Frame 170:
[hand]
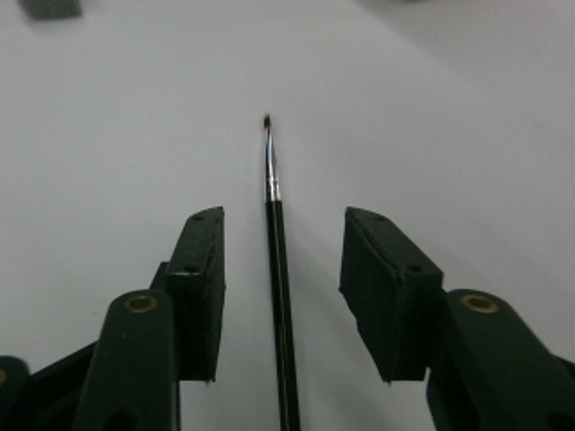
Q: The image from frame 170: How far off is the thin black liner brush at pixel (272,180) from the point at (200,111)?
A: 0.04 m
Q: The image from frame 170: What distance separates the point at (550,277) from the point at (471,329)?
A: 0.09 m
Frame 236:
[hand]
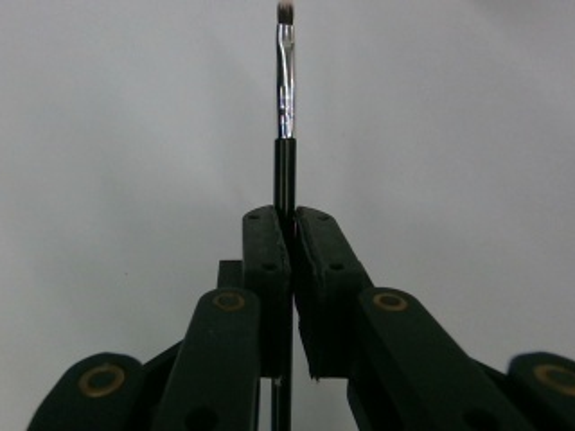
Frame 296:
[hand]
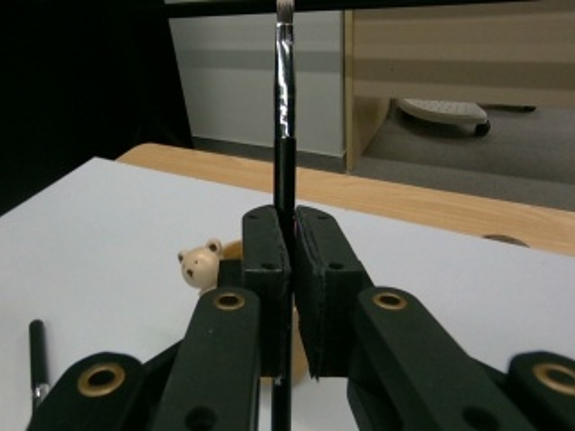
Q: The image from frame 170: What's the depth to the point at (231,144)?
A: 0.14 m
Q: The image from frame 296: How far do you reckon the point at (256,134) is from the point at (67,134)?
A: 0.78 m
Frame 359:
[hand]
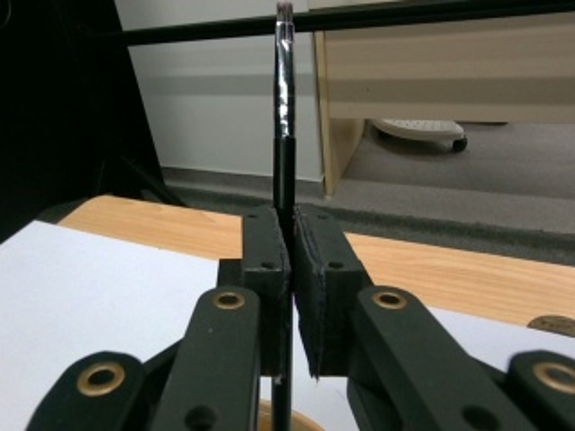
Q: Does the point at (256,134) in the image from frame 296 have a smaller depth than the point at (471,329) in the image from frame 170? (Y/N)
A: N
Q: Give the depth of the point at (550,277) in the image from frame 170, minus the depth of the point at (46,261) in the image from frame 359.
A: -0.25 m
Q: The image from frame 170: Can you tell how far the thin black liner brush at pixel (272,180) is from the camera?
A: 0.14 m
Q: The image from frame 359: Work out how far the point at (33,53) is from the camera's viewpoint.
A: 1.03 m
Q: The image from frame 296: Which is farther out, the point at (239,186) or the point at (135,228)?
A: The point at (239,186)
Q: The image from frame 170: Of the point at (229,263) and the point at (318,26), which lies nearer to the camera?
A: The point at (229,263)
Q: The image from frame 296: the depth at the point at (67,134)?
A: 1.16 m
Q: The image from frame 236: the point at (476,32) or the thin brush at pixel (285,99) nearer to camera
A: The thin brush at pixel (285,99)
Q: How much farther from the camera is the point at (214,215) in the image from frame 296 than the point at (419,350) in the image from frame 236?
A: 0.37 m
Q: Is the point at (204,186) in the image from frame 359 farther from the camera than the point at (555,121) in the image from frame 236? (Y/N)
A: Y
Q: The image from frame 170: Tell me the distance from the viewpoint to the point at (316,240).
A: 0.13 m
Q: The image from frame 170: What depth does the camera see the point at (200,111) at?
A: 0.15 m
